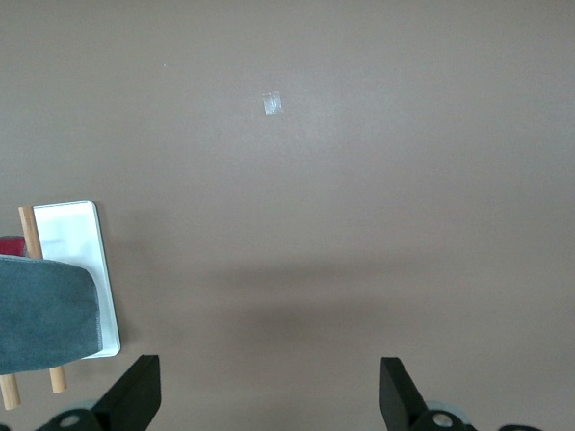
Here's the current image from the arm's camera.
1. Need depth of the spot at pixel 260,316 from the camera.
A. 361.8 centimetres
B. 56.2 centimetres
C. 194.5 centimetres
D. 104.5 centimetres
B. 56.2 centimetres
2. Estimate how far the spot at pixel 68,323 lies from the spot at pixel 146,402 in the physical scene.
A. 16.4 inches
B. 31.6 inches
A. 16.4 inches
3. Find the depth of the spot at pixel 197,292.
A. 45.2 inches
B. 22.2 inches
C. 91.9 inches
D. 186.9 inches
B. 22.2 inches
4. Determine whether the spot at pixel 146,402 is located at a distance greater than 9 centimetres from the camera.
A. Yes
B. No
A. Yes
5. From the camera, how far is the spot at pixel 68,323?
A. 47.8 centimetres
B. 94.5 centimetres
A. 47.8 centimetres
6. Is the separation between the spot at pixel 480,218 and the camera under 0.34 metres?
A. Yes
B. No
B. No
